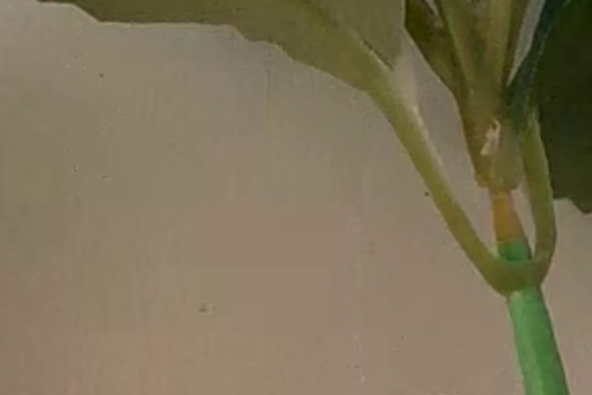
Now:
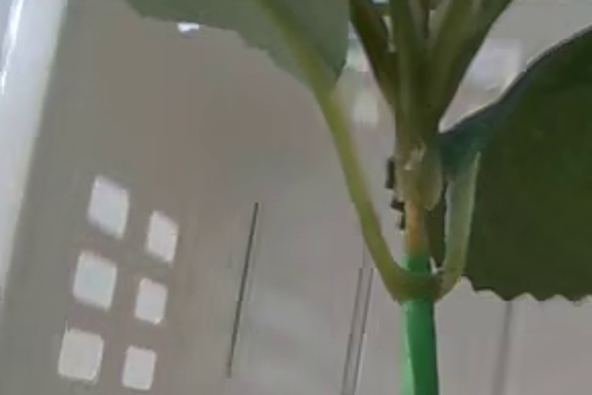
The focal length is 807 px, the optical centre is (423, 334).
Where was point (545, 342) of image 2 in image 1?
out of view
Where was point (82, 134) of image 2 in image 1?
out of view
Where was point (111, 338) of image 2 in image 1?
out of view
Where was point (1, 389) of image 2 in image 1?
out of view
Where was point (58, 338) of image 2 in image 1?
out of view
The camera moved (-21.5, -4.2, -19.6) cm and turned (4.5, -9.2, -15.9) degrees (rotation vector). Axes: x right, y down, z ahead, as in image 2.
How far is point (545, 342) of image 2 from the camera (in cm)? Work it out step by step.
Same point in image 1: out of view, so can't triangulate
Depth ≈ 31.3 cm
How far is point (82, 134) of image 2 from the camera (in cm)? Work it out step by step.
Same point in image 1: out of view, so can't triangulate
Depth ≈ 25.5 cm
